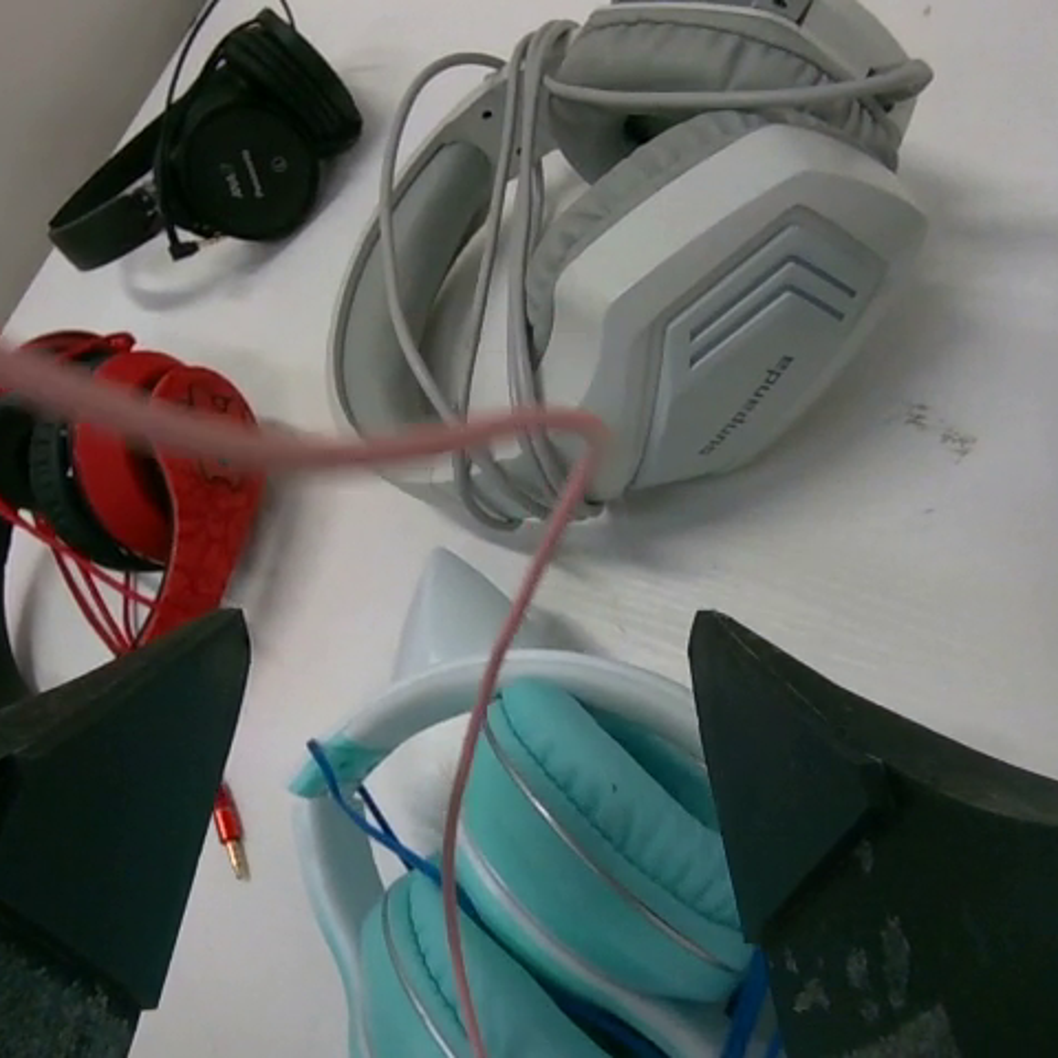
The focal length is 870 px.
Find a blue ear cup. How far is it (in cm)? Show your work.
Position in the image: (638, 904)
Opposite edges: (473, 783), (750, 954)
Size in the image = sqrt((750 - 473)**2 + (954 - 783)**2) = 326 px
True size ~ 6.9 cm
Depth = focal length * true size / size in the image = 870 * 6.9 / 326 = 18.4 cm
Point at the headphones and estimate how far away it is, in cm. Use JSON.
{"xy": [236, 153], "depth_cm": 40.7}
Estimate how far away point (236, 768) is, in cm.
32.8
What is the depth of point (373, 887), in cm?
22.9
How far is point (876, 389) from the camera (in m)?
0.269
